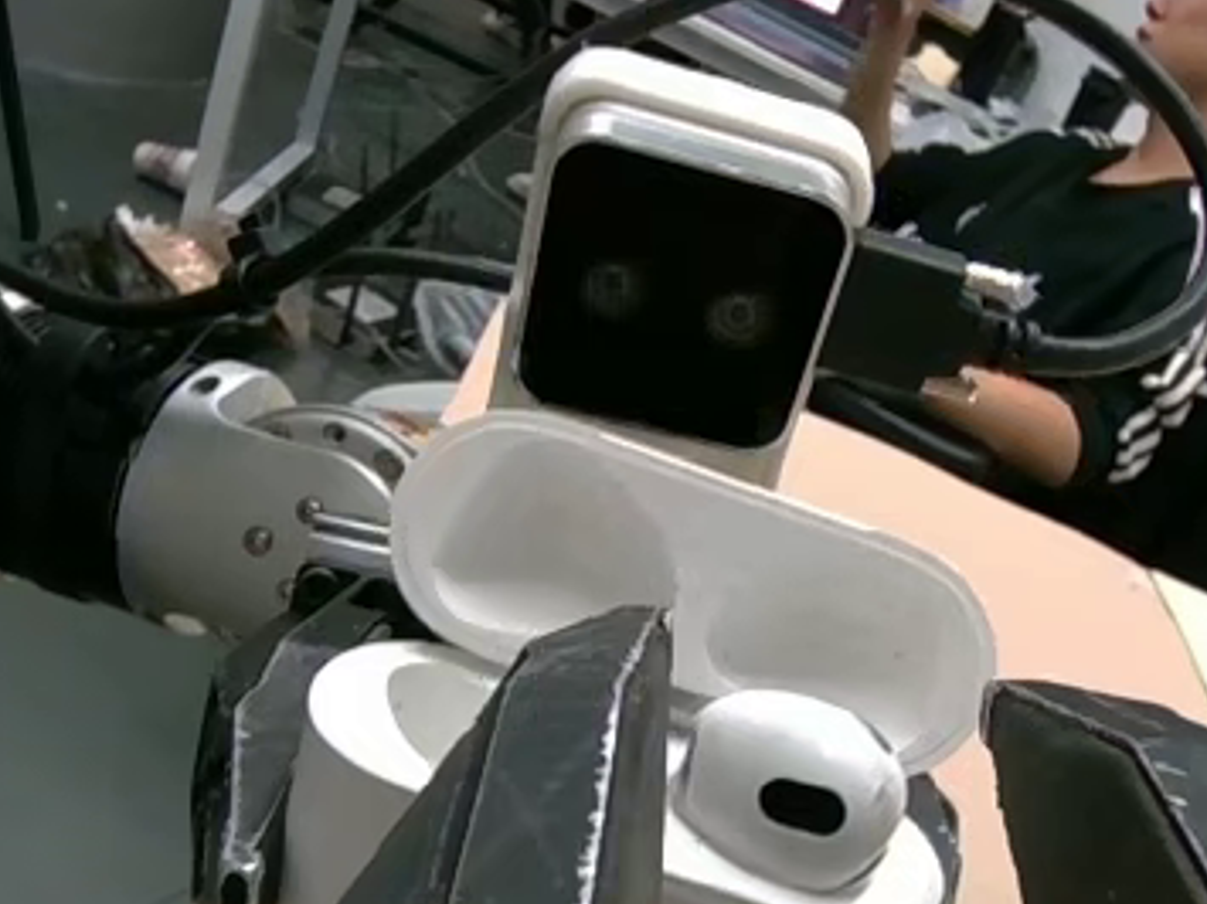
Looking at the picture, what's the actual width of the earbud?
1.8 centimetres

